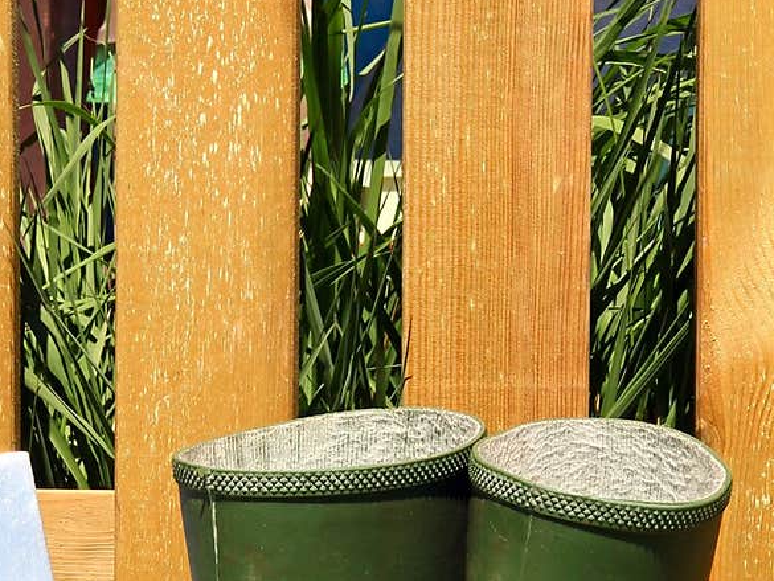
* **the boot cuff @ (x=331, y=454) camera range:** 1124 mm
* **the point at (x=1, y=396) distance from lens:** 1223 mm
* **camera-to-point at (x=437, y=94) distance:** 1173 mm
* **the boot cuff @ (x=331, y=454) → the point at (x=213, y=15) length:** 217 mm
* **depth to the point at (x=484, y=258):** 1175 mm
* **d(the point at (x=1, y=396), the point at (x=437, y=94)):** 249 mm
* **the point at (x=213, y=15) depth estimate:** 1182 mm
